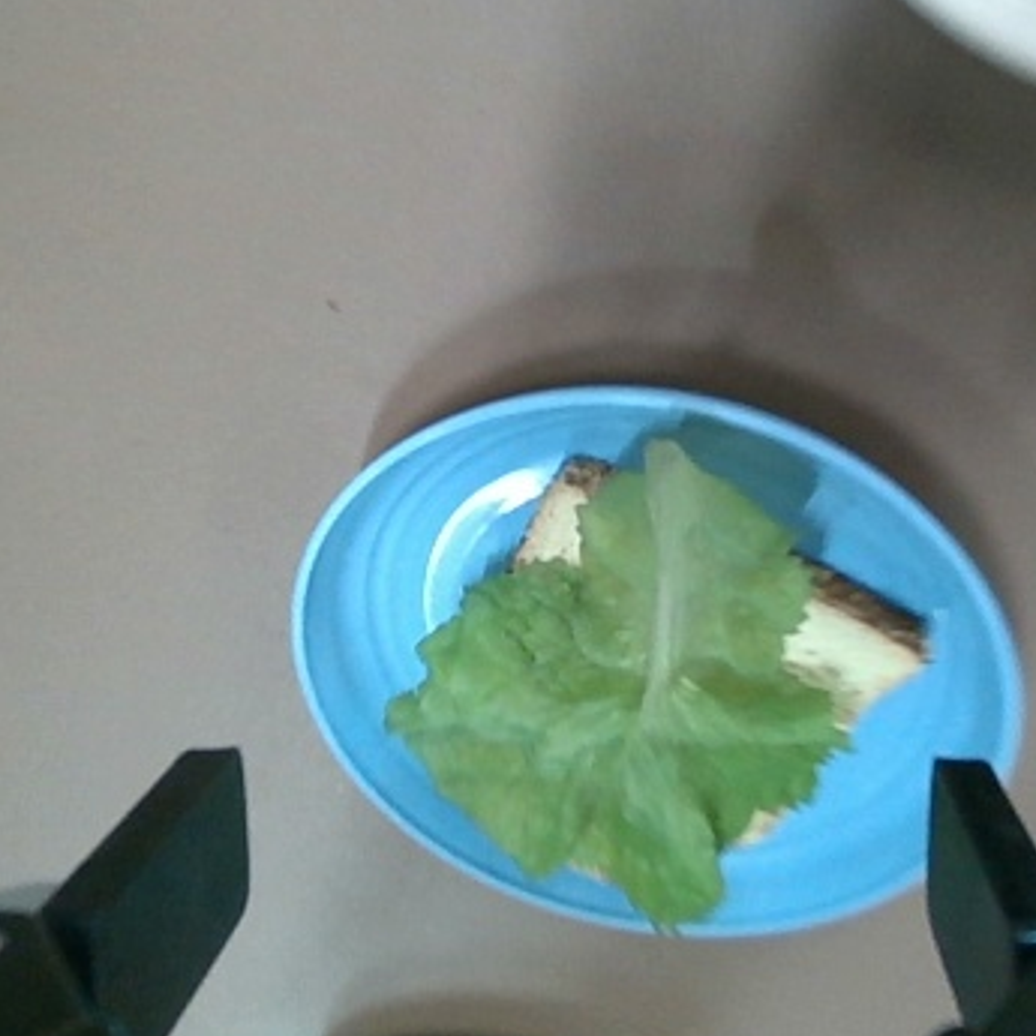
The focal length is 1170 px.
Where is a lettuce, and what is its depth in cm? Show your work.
Location: (611, 713)
Endpoints: (510, 571), (777, 808)
Apparent size = √((777 − 510)² + (808 − 571)²) = 357 px
Actual size ≈ 10.0 cm
Distance from the camera = focal length × actual size ÷ apparent size = 1170 × 10.0 ÷ 357 = 32.8 cm
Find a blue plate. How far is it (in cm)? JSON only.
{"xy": [436, 511], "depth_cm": 30.9}
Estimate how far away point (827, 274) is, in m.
0.274
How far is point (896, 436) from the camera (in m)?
0.294
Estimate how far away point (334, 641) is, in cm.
33.0
